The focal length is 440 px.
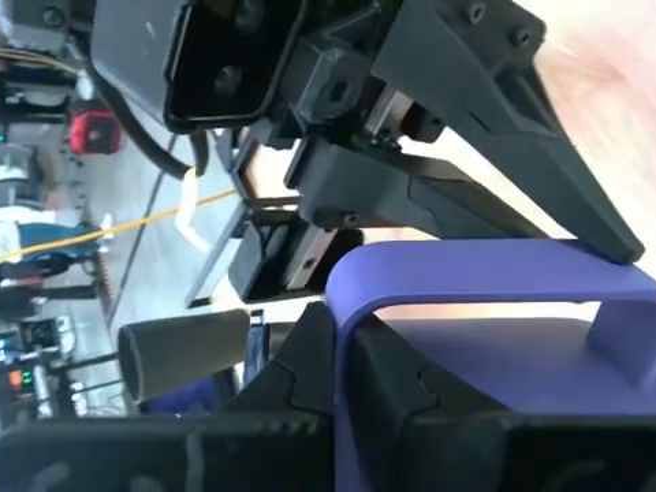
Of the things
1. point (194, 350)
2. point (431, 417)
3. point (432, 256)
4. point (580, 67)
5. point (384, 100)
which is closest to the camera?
point (431, 417)

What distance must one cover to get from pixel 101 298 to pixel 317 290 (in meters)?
5.089

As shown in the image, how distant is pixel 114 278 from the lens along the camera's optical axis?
4443 mm

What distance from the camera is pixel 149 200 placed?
342.9 cm

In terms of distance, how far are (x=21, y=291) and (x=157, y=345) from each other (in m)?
4.939

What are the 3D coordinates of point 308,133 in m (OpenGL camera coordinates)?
(-0.007, 0.039, -0.153)

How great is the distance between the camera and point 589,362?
124 millimetres

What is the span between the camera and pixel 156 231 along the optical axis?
11.048 feet

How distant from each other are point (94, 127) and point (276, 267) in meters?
4.250

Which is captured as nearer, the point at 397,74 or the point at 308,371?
the point at 308,371

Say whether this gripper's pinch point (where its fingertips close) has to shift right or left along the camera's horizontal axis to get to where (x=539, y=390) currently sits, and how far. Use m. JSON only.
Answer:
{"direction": "right", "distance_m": 0.050}

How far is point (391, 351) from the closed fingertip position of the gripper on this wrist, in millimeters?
32

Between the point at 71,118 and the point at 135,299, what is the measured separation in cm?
173.5

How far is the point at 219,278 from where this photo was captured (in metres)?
0.490

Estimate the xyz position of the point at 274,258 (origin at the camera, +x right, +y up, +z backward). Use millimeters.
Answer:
(-24, -6, -194)

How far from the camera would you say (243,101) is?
5.47 inches

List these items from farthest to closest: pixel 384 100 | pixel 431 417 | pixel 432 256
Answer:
pixel 384 100, pixel 432 256, pixel 431 417

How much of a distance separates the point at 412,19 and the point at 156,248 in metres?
3.562

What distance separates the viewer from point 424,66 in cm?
12.3

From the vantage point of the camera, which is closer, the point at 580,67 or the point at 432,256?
the point at 432,256

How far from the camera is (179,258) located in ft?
10.007

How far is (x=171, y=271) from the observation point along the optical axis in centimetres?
321.6

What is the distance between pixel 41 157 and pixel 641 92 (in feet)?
18.570

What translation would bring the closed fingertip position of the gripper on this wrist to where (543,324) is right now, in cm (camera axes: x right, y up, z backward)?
(6.1, -0.3, -2.5)

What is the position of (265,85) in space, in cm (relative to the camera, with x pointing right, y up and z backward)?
(-2.0, 5.1, -13.9)

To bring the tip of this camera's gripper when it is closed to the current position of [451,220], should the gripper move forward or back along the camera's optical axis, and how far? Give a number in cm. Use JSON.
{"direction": "forward", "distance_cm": 2.8}

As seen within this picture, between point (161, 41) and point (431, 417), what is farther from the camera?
point (161, 41)
